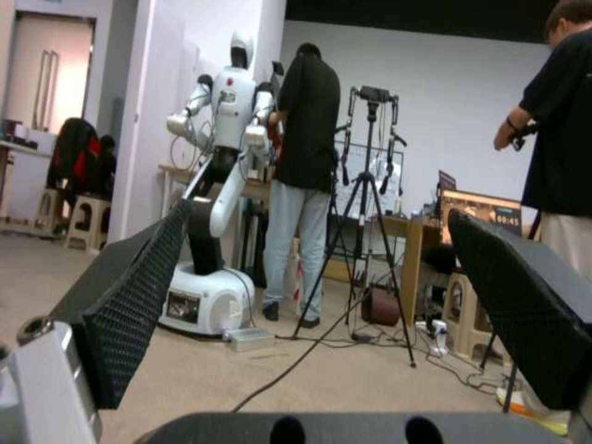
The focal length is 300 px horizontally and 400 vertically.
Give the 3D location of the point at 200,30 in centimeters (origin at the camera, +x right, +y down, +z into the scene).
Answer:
(-106.8, -158.8, 332.2)

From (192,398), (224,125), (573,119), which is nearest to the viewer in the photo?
(192,398)

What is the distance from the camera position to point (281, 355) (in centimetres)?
156.5

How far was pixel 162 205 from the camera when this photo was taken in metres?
2.82

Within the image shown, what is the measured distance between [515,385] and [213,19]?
3533 mm

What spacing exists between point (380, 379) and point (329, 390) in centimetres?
35.7

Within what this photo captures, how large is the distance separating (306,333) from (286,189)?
723 millimetres

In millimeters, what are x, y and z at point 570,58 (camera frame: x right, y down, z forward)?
(1194, -534, 1306)

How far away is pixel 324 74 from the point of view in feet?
6.50

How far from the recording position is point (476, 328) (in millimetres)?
2182

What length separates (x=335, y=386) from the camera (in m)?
1.35

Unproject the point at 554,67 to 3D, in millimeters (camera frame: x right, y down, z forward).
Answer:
(1157, -520, 1343)

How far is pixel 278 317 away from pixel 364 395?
0.99 m

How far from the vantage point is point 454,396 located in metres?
1.51

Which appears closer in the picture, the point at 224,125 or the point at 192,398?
the point at 192,398

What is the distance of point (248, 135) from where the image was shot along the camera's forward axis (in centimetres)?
174.5

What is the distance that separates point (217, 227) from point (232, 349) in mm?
473

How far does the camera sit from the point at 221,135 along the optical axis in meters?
1.95

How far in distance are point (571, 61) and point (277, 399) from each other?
5.394ft

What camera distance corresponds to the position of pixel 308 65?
6.400ft

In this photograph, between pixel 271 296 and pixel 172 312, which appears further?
pixel 271 296

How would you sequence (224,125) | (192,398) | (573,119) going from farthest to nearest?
(224,125) > (573,119) > (192,398)

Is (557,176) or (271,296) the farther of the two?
(271,296)
